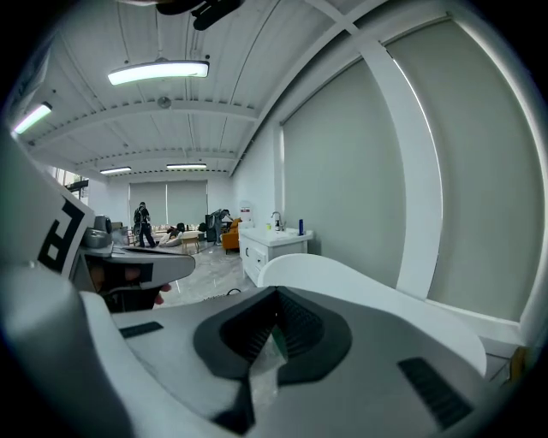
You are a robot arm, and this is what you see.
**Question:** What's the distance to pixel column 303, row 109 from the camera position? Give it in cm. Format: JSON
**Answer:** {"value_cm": 140.6}

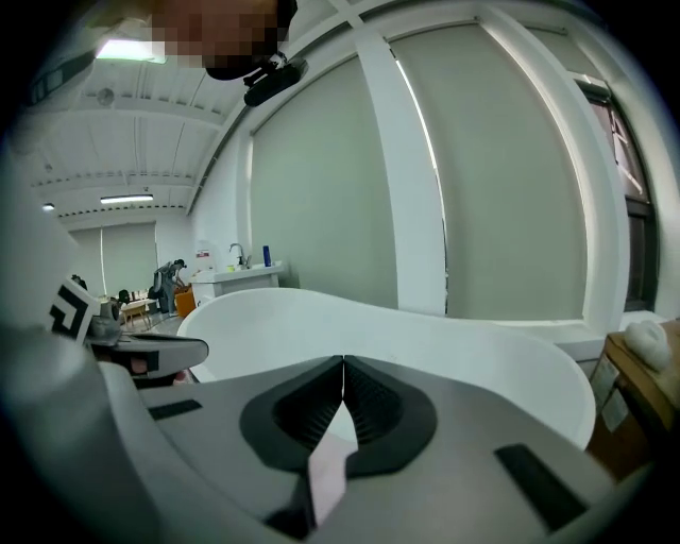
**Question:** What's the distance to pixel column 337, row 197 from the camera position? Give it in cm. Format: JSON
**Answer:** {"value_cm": 96.3}

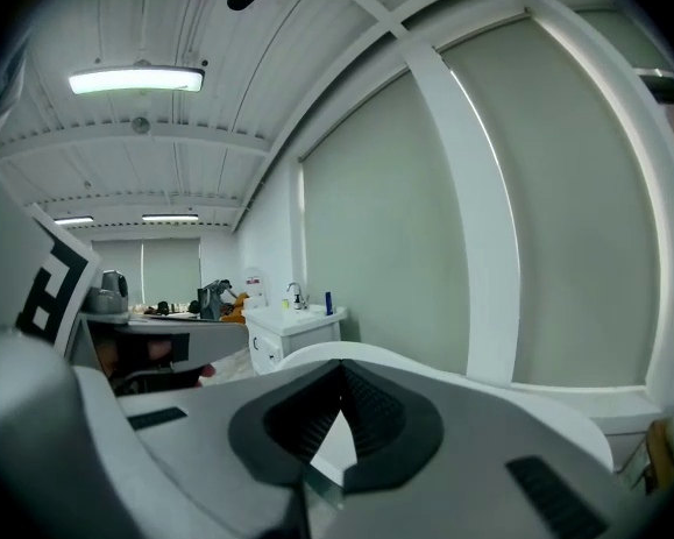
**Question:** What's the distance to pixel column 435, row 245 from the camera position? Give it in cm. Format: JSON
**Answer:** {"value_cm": 88.3}

